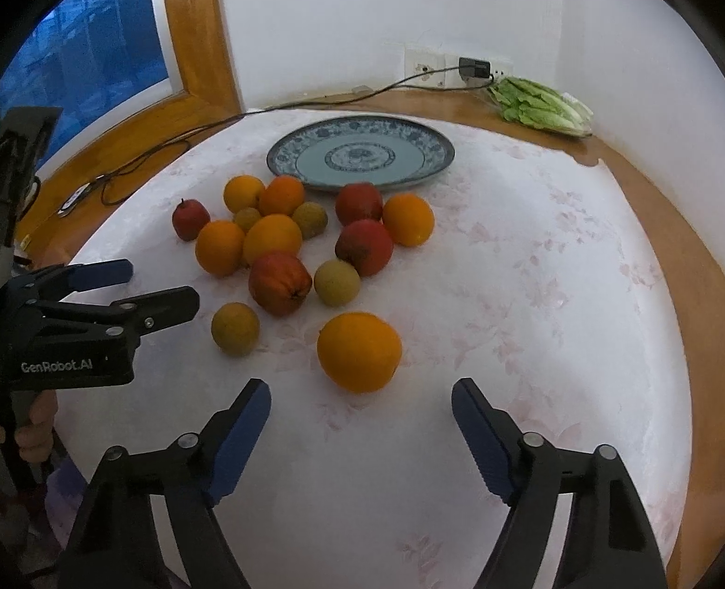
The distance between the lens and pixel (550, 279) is 0.16 meters.
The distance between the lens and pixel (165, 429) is 0.11 meters.
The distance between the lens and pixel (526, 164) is 0.26 meters.
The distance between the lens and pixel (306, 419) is 0.12 meters.
